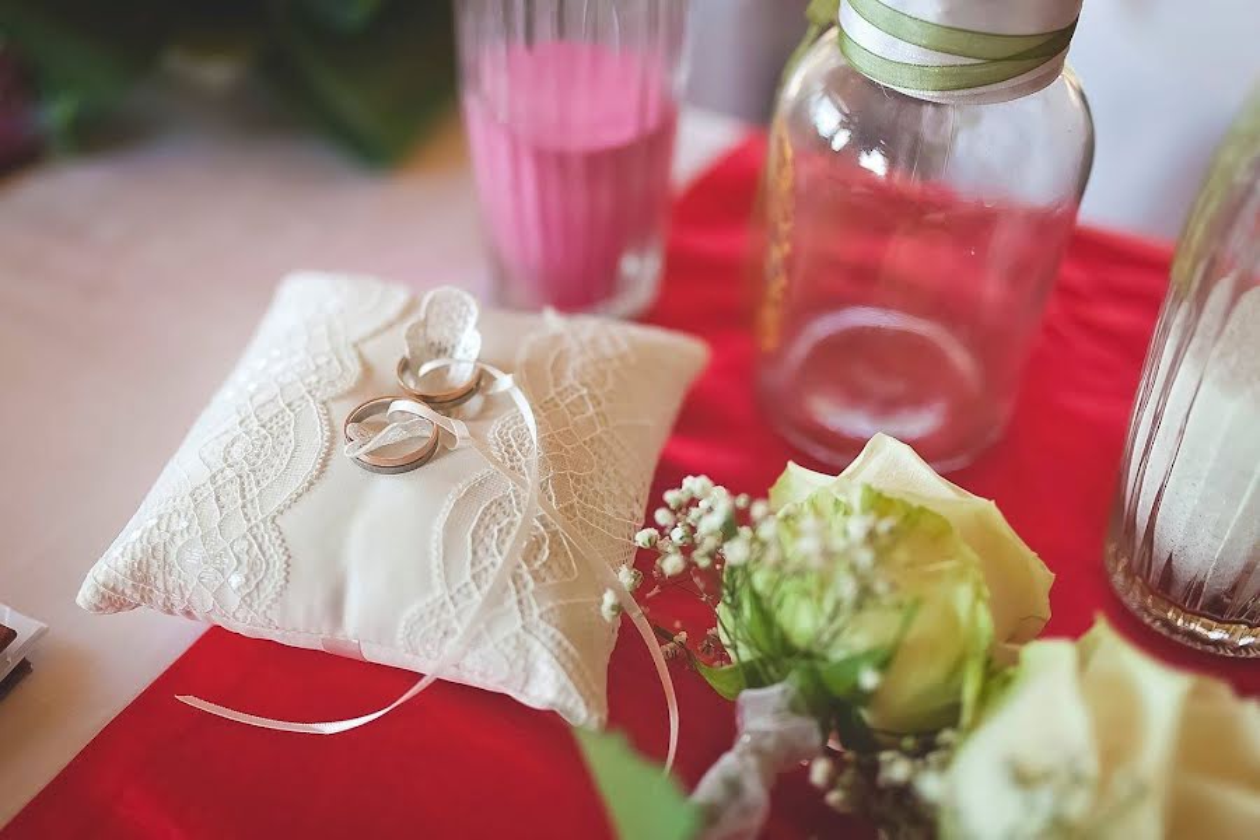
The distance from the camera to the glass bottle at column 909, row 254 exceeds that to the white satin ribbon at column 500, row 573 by 10.0 cm.
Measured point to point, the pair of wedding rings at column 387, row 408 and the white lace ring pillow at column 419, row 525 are 3.7 cm apart.
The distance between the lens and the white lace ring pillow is 37.5 cm.
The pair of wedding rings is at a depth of 40.0 cm.
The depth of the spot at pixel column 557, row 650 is 36.4 cm.
